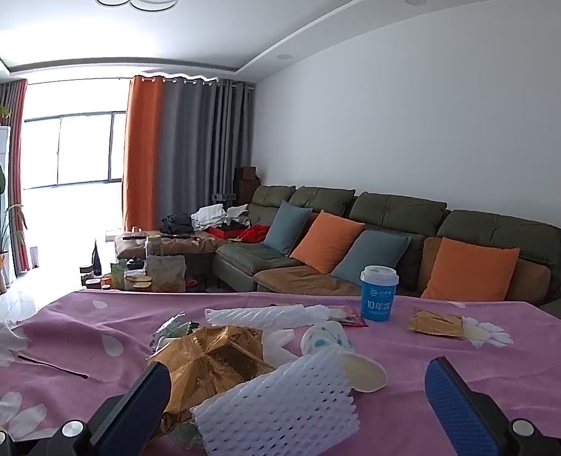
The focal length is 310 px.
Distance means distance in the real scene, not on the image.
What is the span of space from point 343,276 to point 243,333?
1.538m

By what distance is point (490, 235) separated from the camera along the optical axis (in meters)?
1.273

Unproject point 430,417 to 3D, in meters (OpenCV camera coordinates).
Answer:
(0.135, 0.165, 0.218)

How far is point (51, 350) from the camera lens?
28.3 cm

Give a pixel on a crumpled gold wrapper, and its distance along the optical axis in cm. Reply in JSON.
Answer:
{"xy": [213, 363], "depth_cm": 20.9}

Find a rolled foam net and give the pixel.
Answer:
(269, 317)

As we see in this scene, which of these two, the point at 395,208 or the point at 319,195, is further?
the point at 319,195

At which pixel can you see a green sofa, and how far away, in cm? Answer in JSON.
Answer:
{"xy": [401, 214], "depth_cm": 176.7}

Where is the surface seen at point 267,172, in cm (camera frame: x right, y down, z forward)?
(-15.7, -64.8, 363.7)

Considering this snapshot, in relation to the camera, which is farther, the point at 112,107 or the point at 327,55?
the point at 112,107

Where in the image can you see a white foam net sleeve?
[279,424]

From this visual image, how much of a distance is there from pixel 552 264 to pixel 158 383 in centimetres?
154.7

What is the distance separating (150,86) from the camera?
3.313 metres

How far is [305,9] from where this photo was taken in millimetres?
2143

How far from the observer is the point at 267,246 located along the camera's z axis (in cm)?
245.1

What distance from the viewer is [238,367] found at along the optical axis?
0.711 feet

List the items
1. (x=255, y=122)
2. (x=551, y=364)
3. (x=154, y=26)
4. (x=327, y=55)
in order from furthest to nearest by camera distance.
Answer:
1. (x=255, y=122)
2. (x=327, y=55)
3. (x=154, y=26)
4. (x=551, y=364)

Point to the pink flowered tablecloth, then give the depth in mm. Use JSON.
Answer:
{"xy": [413, 451], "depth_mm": 180}

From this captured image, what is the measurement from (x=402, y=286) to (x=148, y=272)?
1.252m

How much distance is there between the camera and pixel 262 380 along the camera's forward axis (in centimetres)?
19.3

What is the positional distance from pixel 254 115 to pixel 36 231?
349.1 centimetres

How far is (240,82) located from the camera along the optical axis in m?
3.850

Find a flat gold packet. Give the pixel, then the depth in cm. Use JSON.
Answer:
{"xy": [437, 322], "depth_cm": 40.2}
